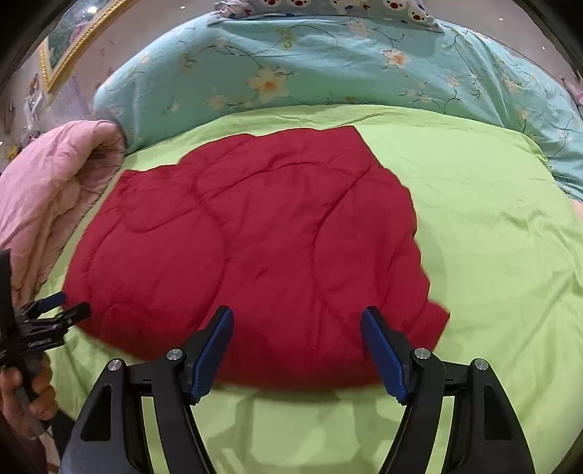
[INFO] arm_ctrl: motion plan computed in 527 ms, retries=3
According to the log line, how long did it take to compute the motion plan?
The motion plan took 527 ms to compute.

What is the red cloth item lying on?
A light green sheet

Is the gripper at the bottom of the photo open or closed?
It is open

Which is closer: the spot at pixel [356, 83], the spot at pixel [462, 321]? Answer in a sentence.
The nearer to the camera, of the spot at pixel [356, 83] and the spot at pixel [462, 321], is the spot at pixel [462, 321].

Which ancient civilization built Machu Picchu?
The Inca

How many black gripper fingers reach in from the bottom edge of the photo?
There are two black gripper fingers.

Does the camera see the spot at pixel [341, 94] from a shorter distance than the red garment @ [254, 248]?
no

